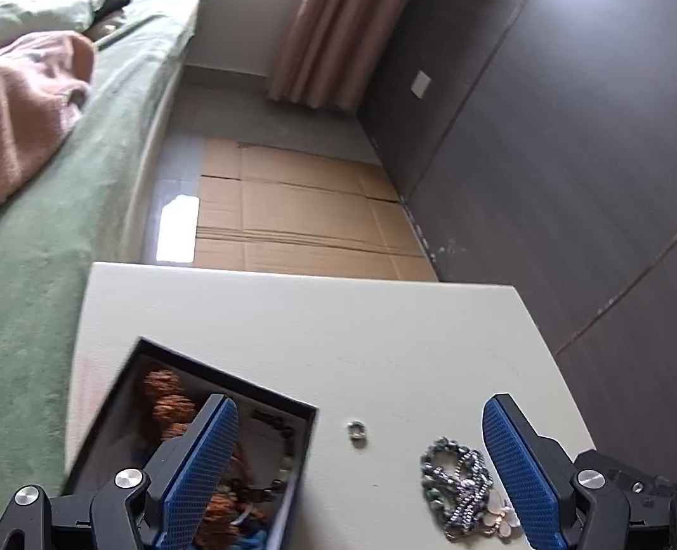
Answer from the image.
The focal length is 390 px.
Question: Looking at this photo, would you say the spot at (x=410, y=384) is nearer to the camera than the spot at (x=394, y=500)? True or false?
Answer: false

Question: Measure how far the dark wall panel at (x=641, y=120) and the spot at (x=183, y=118) are from each other.
Answer: ~137.2 cm

Question: What is the distance between the camera and the spot at (x=325, y=202)?
Answer: ~118.9 cm

Question: Estimate depth: the bed at (x=38, y=209).
Answer: ~27.3 cm

Question: Between the spot at (x=202, y=498) and the cream table at (x=368, y=323), which is at greater depth?
Answer: the cream table at (x=368, y=323)

Question: Give a pixel on the black jewelry box, and its distance along the optical axis in cm.
Answer: (x=292, y=412), 19.1 cm

